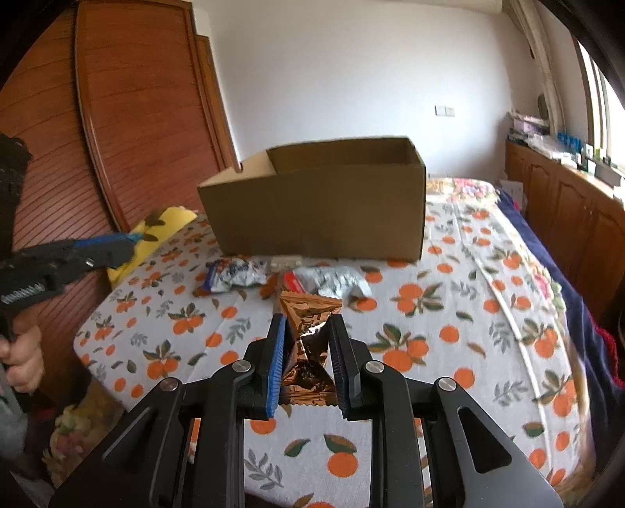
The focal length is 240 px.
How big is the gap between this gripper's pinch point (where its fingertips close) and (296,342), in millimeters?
26

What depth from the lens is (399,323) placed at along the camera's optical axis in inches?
8.37

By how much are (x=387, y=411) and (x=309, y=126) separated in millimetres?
2168

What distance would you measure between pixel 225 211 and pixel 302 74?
194.2 centimetres

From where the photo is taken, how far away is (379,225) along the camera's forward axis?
267 millimetres

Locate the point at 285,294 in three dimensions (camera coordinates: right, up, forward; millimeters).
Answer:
(-12, -20, 131)

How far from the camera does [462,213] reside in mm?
357

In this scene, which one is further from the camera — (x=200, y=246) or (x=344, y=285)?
(x=200, y=246)

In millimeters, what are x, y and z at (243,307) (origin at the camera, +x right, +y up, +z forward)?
(-74, -57, 271)

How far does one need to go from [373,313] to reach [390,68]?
2012mm

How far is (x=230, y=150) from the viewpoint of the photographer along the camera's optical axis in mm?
2055

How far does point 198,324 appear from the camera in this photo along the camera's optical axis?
0.257m

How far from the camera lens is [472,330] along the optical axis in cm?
18.1

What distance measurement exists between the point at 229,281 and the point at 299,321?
21.2cm

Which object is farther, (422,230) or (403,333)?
(422,230)

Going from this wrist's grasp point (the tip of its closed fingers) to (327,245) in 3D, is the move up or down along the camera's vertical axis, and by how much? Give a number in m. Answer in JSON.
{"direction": "up", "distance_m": 0.053}

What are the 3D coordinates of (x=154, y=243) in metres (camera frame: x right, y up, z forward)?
(-0.469, 0.047, 0.636)

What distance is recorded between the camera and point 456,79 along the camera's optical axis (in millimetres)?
1217

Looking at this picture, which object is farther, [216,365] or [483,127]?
[483,127]

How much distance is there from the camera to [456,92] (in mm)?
1288

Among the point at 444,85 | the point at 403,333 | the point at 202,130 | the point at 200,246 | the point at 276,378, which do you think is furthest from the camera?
the point at 444,85

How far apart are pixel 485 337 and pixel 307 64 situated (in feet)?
7.101

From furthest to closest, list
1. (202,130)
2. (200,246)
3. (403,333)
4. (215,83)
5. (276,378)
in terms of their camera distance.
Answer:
(215,83), (202,130), (200,246), (403,333), (276,378)

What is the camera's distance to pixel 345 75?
4.943 feet

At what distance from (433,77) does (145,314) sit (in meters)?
2.194

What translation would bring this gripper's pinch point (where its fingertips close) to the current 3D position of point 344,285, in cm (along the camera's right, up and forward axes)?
(3.8, 0.9, 11.9)

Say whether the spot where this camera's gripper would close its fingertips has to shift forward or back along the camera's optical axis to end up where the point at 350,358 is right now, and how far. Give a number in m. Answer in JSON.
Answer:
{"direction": "back", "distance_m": 0.052}
